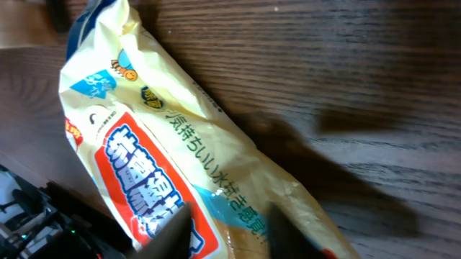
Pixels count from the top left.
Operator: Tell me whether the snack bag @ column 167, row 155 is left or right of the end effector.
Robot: Left
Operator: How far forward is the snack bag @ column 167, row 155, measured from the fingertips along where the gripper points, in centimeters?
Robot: 2.2 cm
